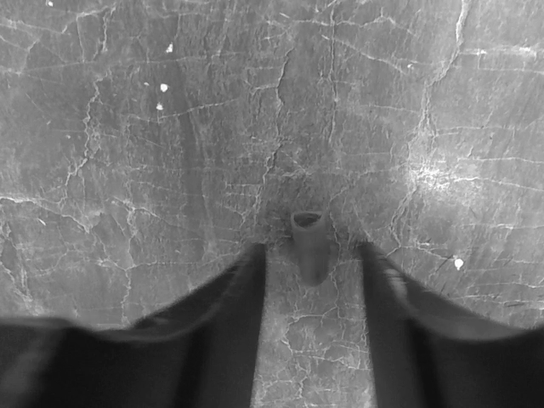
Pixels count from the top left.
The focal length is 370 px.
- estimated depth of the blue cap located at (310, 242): 15 cm
